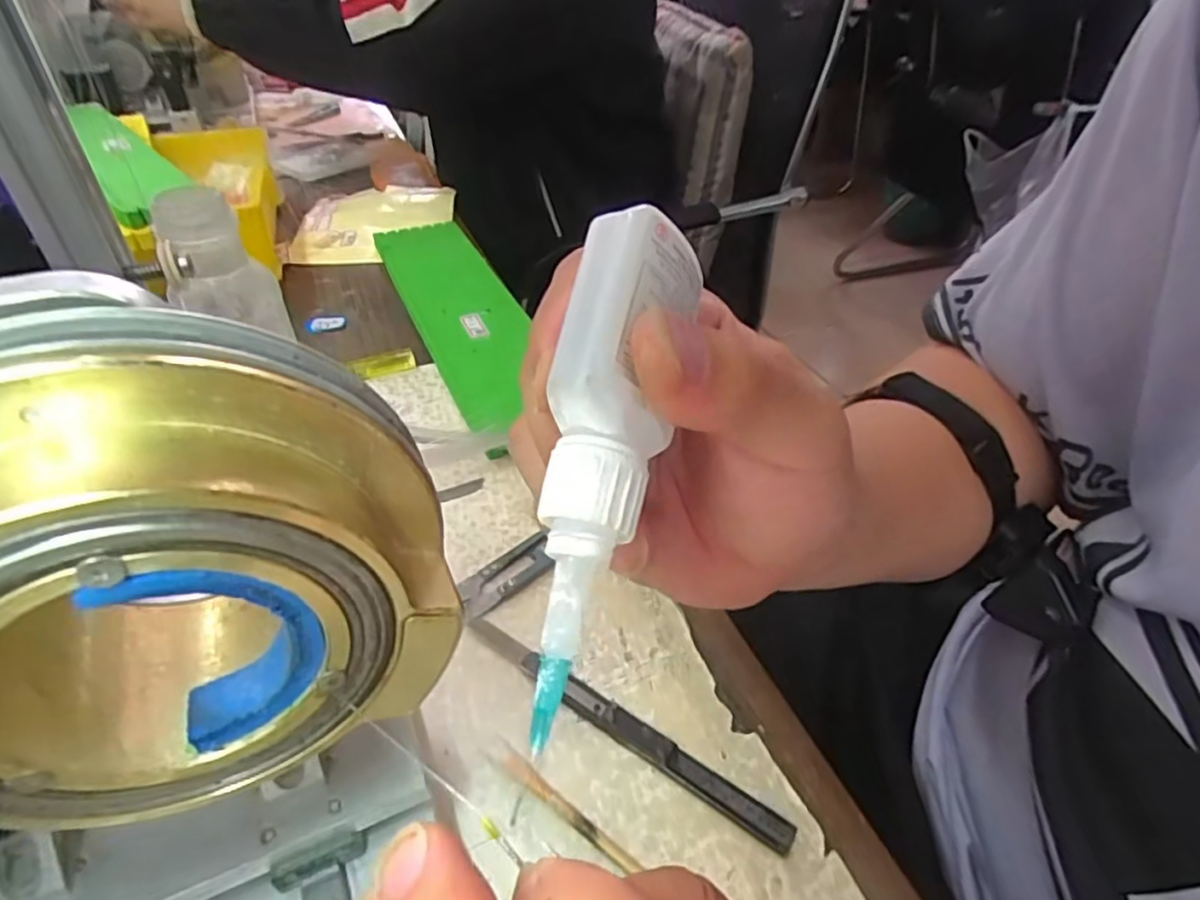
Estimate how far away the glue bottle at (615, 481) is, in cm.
14.4
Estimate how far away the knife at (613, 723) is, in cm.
27.6
